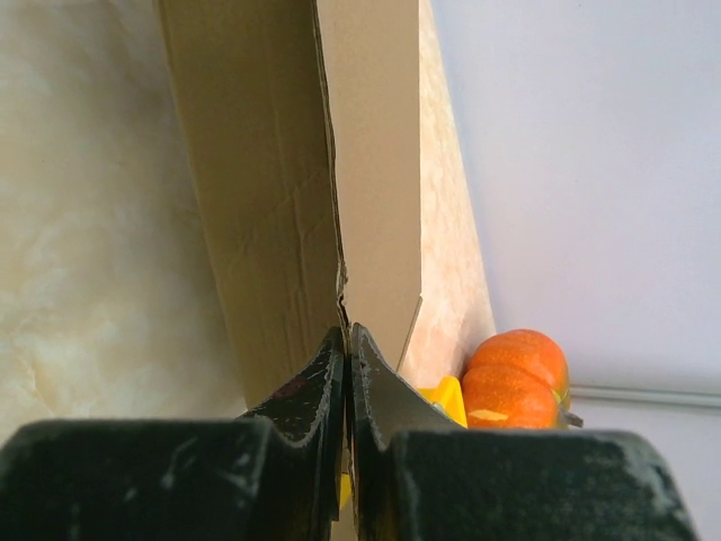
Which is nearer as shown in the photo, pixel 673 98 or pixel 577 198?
pixel 673 98

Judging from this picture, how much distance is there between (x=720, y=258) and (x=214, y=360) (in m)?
0.74

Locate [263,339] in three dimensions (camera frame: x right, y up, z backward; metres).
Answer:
(-0.041, -0.027, -0.185)

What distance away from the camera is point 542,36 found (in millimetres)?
593

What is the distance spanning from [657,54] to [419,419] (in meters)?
0.68

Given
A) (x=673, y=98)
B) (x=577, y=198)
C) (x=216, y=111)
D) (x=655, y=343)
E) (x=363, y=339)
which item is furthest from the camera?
(x=655, y=343)

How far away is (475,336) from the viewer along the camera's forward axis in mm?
725

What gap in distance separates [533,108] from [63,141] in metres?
0.62

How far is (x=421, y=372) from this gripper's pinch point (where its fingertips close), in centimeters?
38.9

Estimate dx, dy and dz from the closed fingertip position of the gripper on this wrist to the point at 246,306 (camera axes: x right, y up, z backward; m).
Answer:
(-0.043, 0.007, -0.032)

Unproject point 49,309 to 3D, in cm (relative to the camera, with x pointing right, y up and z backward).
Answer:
(-12.7, -1.4, -17.9)

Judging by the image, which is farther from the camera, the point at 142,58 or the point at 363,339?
the point at 142,58

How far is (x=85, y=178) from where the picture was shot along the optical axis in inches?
7.61

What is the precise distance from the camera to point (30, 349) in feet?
0.56

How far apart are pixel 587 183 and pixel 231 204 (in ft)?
2.12

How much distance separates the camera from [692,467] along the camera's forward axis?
0.67m

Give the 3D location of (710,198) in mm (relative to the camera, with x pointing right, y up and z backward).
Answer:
(491, 106, -612)

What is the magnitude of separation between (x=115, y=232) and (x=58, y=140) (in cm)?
4.4

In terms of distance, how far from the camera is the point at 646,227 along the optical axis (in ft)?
2.18

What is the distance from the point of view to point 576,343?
815mm

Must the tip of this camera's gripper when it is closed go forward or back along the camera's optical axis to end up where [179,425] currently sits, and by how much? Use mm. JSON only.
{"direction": "back", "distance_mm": 115}

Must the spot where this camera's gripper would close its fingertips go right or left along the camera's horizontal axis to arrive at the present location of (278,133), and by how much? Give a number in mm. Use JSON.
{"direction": "left", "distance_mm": 23}

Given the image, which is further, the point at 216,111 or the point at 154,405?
the point at 154,405

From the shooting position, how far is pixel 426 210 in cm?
55.5

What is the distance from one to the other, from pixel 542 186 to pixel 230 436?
2.431ft

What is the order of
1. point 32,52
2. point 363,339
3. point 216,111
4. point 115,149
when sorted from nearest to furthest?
1. point 363,339
2. point 216,111
3. point 32,52
4. point 115,149

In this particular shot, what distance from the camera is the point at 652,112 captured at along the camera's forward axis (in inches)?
23.14
